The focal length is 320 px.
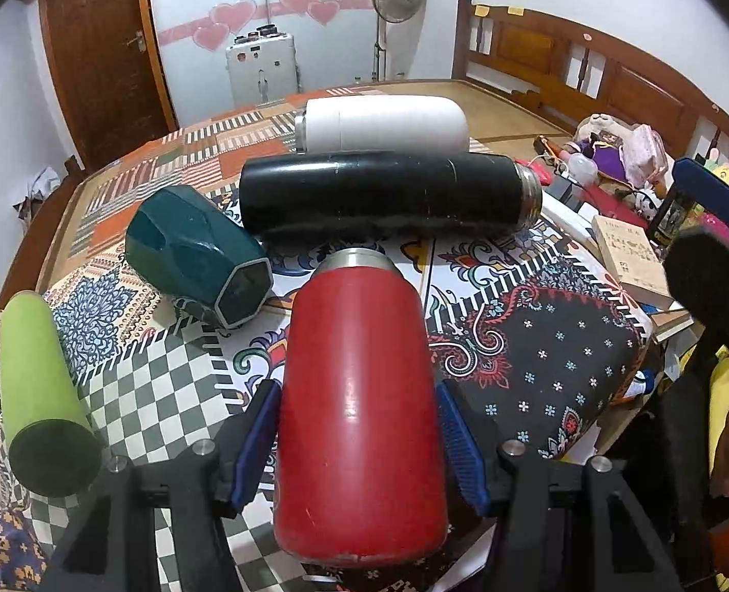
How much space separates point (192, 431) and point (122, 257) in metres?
0.21

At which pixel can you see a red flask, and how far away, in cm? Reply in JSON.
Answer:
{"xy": [360, 406], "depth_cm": 9.5}

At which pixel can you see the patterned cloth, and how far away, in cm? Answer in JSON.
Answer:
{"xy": [555, 365], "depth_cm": 15.8}

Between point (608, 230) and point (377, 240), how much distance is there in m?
0.42

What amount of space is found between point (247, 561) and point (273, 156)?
0.773 ft

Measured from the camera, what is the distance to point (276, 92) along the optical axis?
1.41 metres

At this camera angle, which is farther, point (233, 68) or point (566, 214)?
point (233, 68)

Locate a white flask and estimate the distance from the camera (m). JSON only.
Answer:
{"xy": [386, 124], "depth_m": 0.213}

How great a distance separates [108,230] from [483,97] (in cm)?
151.5

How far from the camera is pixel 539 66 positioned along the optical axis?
924 millimetres

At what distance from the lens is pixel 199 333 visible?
18.0 cm

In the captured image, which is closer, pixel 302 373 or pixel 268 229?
pixel 302 373

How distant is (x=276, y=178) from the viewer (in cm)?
18.2

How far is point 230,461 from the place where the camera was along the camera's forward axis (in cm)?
7.0

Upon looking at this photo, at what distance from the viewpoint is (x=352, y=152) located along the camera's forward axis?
19.1 cm

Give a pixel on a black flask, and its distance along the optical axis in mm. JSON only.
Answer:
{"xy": [386, 193], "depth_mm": 187}

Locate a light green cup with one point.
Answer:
(42, 385)

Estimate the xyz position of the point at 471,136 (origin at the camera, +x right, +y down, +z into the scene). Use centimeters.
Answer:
(31.6, -47.1, 80.9)

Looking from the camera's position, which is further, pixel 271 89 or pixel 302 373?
pixel 271 89

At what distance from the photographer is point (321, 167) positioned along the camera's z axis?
7.21 inches

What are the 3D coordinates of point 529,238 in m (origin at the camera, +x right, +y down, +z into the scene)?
(0.136, -0.048, 0.232)

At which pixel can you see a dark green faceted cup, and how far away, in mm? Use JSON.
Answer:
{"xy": [196, 262], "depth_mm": 145}

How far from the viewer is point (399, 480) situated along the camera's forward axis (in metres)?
0.08
